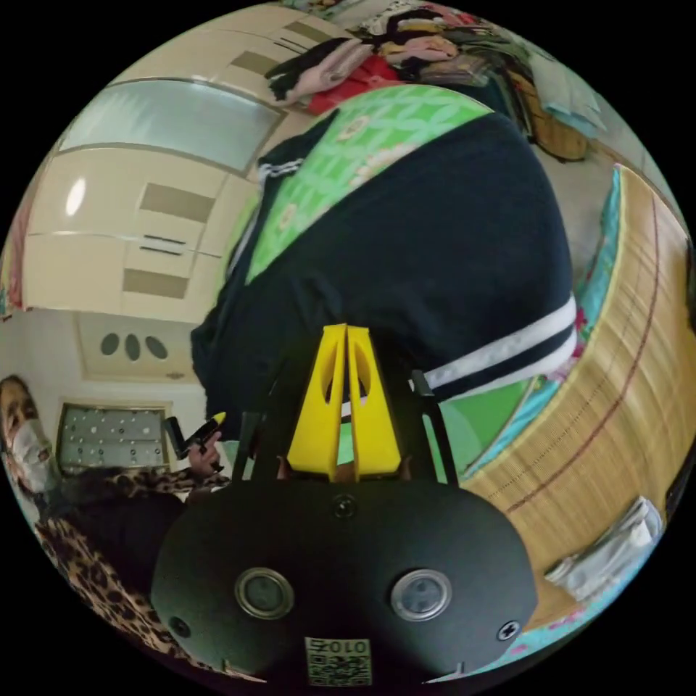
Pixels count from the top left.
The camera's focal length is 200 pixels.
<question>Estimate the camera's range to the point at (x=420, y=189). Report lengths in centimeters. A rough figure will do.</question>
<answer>The camera is 14 cm from the point at (x=420, y=189).</answer>
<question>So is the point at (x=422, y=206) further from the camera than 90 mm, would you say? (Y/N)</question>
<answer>Y</answer>
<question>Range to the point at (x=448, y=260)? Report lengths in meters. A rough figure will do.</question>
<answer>0.13 m, roughly.</answer>
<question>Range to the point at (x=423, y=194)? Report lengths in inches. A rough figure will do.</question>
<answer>About 5 in from the camera.</answer>
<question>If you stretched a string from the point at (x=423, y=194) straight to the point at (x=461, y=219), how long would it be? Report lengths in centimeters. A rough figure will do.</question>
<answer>roughly 5 cm</answer>
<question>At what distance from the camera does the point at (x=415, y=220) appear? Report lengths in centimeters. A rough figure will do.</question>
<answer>Maybe 15 cm.</answer>
